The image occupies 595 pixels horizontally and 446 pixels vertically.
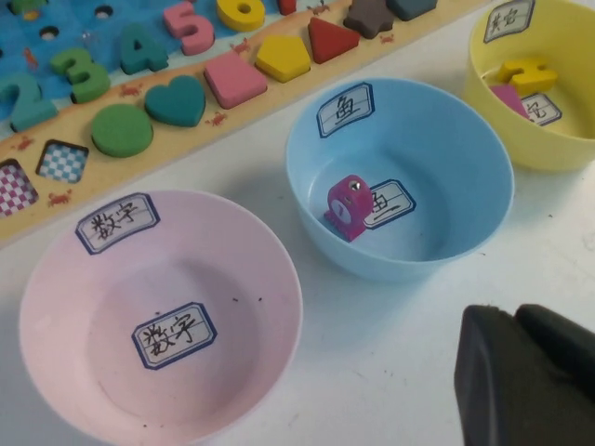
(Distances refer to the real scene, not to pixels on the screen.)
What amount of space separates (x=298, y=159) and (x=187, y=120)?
0.256 feet

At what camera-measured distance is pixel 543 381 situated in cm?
8.1

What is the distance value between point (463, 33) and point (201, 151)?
21.2 cm

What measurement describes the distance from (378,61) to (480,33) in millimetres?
69

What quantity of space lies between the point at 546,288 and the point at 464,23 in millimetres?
210

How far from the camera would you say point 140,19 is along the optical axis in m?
0.384

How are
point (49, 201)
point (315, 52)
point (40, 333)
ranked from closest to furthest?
point (40, 333) < point (49, 201) < point (315, 52)

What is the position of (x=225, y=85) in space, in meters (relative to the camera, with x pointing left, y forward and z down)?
(0.046, 0.352, -0.089)

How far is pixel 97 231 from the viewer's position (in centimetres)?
26.8

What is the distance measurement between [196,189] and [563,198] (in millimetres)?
219

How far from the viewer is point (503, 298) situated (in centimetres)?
30.7

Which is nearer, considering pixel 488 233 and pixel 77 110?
pixel 488 233

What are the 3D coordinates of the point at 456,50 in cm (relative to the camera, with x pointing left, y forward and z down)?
(-11.1, 40.1, -12.6)

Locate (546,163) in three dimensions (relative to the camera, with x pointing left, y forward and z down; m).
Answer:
(-0.146, 0.337, -0.038)

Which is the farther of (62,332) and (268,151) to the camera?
(268,151)

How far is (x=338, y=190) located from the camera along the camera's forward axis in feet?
0.965

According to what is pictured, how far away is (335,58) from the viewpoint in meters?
0.381

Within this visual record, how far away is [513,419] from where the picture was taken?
0.069 meters

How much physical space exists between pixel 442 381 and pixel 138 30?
11.23 inches

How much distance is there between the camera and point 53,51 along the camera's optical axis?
364 mm

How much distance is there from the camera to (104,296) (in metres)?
0.286

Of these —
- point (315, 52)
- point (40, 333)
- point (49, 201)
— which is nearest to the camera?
point (40, 333)
